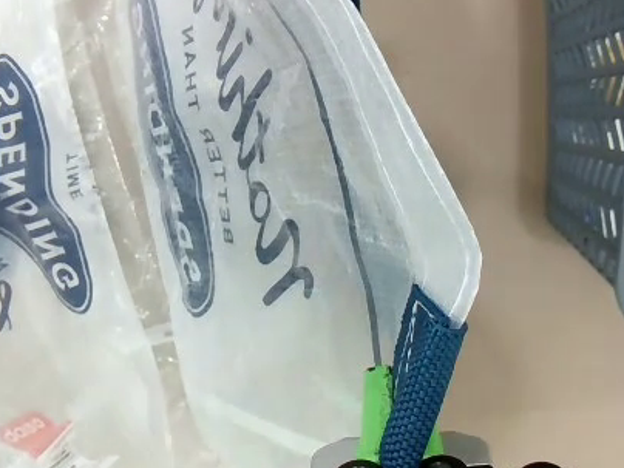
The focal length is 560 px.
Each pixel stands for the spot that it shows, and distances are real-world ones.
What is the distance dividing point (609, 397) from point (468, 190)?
0.532ft

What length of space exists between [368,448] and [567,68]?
0.219 meters

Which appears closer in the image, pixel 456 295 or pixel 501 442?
pixel 456 295

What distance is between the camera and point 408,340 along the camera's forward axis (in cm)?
11.6

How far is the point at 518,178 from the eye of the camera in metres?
0.305

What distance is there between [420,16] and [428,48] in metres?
0.020

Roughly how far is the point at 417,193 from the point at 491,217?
205 millimetres

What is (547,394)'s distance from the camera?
0.319 meters

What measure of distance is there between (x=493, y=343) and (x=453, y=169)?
0.347 ft

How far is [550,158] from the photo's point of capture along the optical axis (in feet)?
0.945

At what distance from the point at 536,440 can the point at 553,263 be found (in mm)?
116

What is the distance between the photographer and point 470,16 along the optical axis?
29.6 cm

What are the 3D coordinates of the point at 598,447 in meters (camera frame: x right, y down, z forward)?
(0.190, 0.137, 0.319)

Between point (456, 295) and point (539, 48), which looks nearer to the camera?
point (456, 295)

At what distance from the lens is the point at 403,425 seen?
0.108m

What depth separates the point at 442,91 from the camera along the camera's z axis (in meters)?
0.305

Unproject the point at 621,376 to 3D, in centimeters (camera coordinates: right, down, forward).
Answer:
(19.7, 8.6, 31.1)

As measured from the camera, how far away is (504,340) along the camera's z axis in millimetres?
319

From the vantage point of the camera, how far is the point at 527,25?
0.960 ft

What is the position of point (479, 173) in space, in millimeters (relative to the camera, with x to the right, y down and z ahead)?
(95, -35, 308)
